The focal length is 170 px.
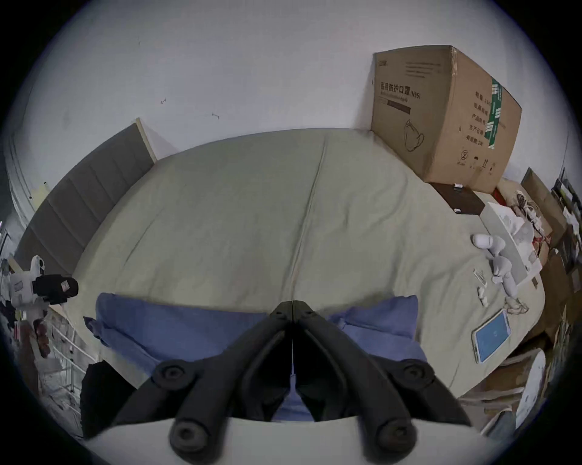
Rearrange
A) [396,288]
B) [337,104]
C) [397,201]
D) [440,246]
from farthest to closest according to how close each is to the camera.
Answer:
[337,104], [397,201], [440,246], [396,288]

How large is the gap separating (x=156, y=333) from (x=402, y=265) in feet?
1.581

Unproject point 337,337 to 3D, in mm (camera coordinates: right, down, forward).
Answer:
(21, 47, 66)

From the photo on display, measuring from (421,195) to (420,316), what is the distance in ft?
1.225

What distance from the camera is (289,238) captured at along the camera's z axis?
349mm

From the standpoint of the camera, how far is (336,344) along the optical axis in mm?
62

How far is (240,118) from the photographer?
33.47 inches

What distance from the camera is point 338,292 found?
267 millimetres

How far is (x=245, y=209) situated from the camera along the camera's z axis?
0.424m

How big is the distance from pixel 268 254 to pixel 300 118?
894 millimetres

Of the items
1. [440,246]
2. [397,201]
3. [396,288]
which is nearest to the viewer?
[396,288]

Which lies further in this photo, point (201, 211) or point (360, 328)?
point (201, 211)

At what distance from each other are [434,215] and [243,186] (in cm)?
56.2

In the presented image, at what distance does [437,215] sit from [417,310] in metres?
0.310

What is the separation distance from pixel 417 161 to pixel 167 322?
0.866 meters

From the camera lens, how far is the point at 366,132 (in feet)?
2.692

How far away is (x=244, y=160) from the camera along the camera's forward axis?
0.638 metres

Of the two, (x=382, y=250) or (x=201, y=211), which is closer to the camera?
(x=382, y=250)

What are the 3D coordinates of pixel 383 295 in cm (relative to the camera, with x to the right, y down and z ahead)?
(15.7, 10.6, 25.2)

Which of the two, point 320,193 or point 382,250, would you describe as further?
point 320,193

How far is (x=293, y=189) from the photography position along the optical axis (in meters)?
0.461

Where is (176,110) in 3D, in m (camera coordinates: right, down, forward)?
(-0.726, -0.776, 0.752)

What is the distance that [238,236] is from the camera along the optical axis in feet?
1.199
